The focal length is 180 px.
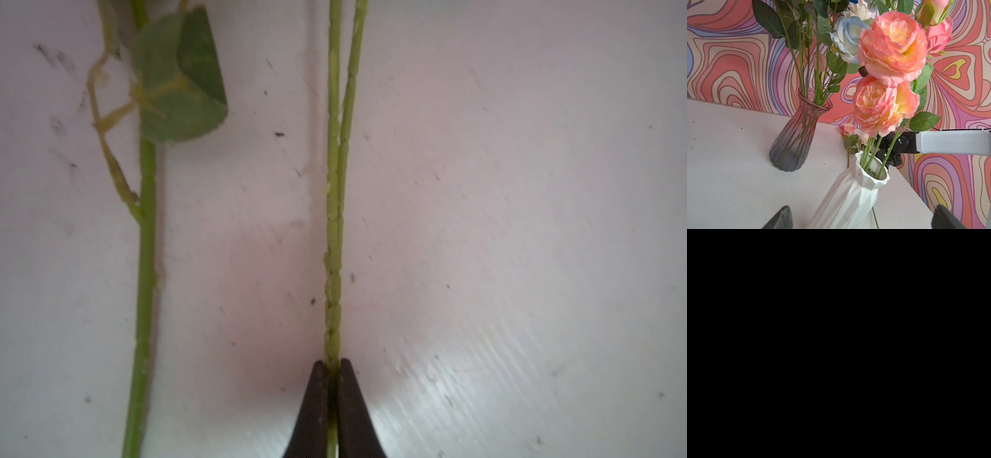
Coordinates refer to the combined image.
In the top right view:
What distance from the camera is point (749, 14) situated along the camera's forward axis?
584 mm

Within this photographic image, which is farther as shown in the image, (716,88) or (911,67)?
(716,88)

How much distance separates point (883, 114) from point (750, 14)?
1.894 ft

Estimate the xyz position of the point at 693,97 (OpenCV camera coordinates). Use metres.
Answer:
(-0.449, -0.052, 0.633)

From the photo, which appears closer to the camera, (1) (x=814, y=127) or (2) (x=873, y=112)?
(2) (x=873, y=112)

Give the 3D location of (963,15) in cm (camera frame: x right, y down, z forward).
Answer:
(60.7, -44.7, 79.6)

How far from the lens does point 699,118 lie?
55.6cm

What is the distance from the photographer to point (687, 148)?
0.465m

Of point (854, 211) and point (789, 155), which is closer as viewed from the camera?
point (854, 211)

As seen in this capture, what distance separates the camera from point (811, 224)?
1.162ft

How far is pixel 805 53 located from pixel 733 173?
0.313 metres

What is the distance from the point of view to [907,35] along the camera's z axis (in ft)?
0.557

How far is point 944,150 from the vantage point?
17.16 inches

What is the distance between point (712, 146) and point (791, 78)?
0.349 m

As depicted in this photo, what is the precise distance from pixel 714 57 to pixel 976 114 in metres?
0.973

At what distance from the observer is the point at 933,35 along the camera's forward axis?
0.253 m

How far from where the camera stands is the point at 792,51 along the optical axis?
0.406m

